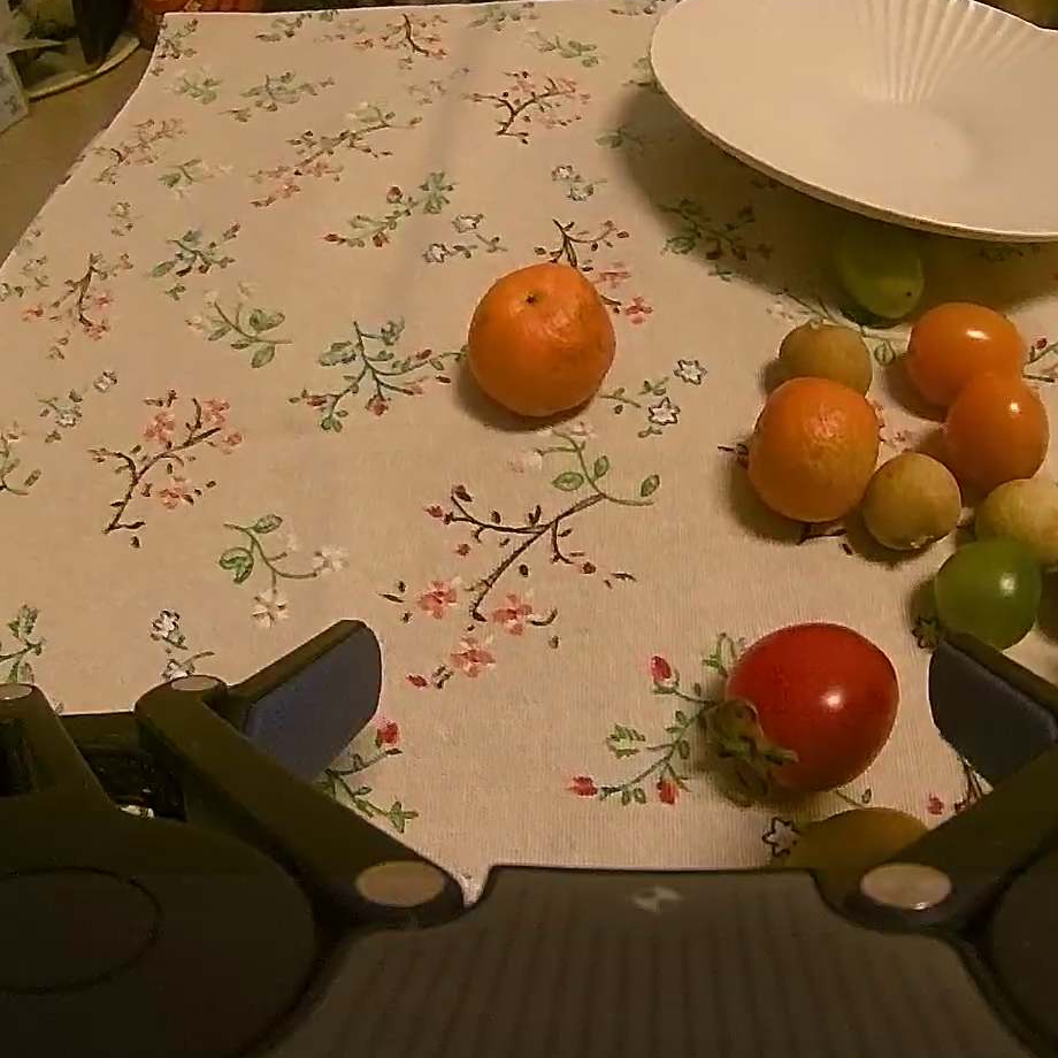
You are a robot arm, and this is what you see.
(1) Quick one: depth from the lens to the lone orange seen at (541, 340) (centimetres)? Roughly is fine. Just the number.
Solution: 23
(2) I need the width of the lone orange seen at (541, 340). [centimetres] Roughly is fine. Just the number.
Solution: 4
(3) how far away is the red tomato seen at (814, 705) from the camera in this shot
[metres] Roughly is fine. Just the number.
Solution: 0.17
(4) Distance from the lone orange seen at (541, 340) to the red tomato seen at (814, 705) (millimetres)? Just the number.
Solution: 119
